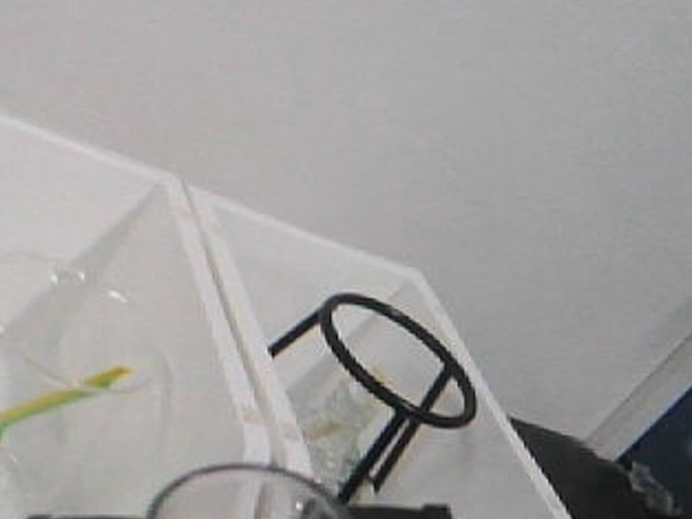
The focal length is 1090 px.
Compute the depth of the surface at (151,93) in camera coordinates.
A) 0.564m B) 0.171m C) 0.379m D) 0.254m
A
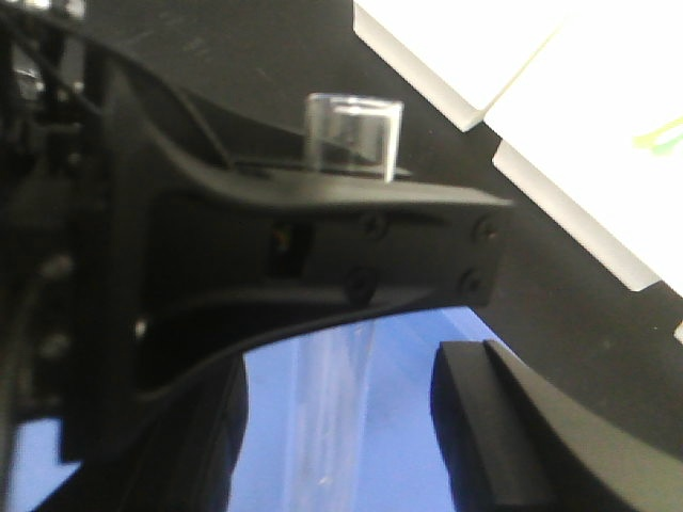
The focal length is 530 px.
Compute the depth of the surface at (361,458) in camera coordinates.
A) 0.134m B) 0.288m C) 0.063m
B
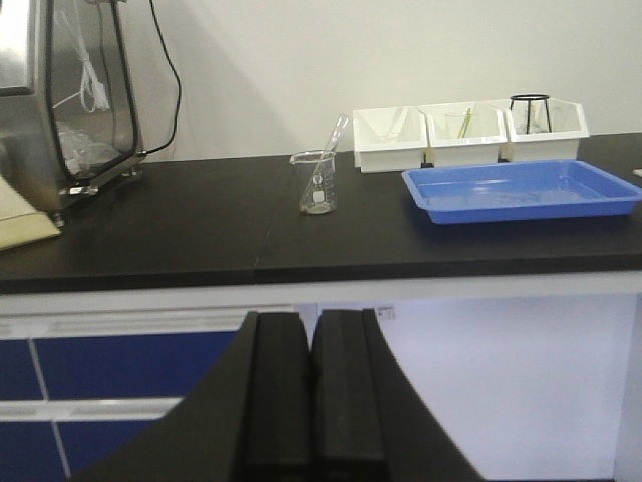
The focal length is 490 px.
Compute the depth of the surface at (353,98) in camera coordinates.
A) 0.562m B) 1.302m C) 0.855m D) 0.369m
B
